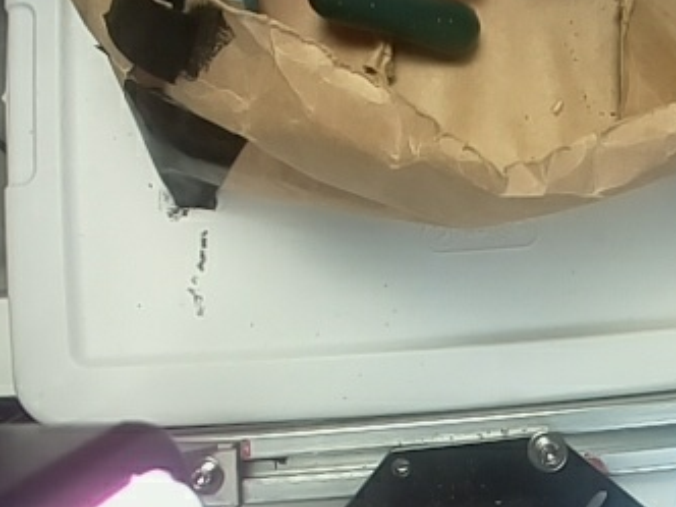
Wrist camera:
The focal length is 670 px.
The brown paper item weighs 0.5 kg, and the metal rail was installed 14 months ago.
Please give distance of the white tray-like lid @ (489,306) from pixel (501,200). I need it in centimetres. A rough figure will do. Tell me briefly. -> Roughly 13 cm in a straight line.
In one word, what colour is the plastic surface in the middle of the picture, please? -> White
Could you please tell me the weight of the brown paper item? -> The brown paper item weighs 0.5 kg.
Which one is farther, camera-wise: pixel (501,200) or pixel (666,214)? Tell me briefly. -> Looks like pixel (666,214).
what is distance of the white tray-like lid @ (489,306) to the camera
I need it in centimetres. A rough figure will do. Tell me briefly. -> Roughly 28 cm.
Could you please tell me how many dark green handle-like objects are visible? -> Just one
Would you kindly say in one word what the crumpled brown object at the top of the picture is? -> Bag
